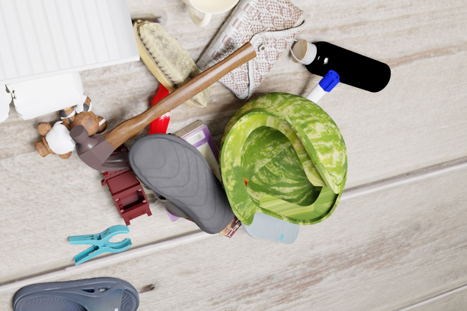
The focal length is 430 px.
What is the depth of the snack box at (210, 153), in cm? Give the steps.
Edges: (181, 129), (178, 219)
Real size across the line of sight ≈ 17.2 cm
Apparent size = √((181 - 178)² + (219 - 129)²) = 90 px
Depth = focal length × real size / apparent size = 430 × 17.2 / 90 = 82.2 cm
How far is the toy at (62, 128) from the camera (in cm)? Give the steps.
Edges: (37, 152), (92, 112)
Real size across the line of sight ≈ 11.2 cm
Apparent size = √((92 - 37)² + (152 - 112)²) = 68 px
Depth = focal length × real size / apparent size = 430 × 11.2 / 68 = 70.8 cm
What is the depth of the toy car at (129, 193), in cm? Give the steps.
Edges: (113, 171), (140, 216)
Real size across the line of sight ≈ 9.7 cm
Apparent size = √((140 - 113)² + (216 - 171)²) = 52 px
Depth = focal length × real size / apparent size = 430 × 9.7 / 52 = 80.2 cm
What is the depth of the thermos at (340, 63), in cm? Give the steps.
Edges: (290, 48), (389, 79)
Real size across the line of sight ≈ 19.8 cm
Apparent size = √((389 - 290)² + (79 - 48)²) = 104 px
Depth = focal length × real size / apparent size = 430 × 19.8 / 104 = 81.9 cm
